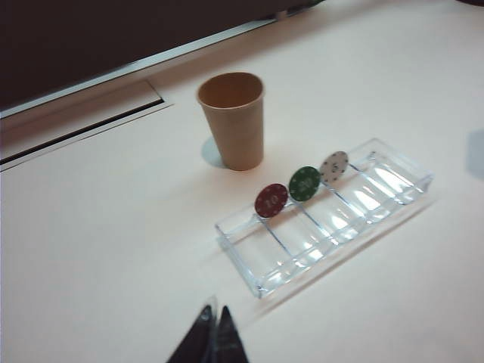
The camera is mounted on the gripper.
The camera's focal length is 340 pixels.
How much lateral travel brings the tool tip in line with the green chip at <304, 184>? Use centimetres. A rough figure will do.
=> right by 6
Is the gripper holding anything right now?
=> No, the gripper does not appear to be holding or touching anything.
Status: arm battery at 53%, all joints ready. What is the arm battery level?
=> 53%
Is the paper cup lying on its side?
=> No, the cup is standing upright.
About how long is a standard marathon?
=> A standard marathon is about 42.2 kilometres long.
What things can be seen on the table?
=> A brown cup, a clear tray and three round chips.
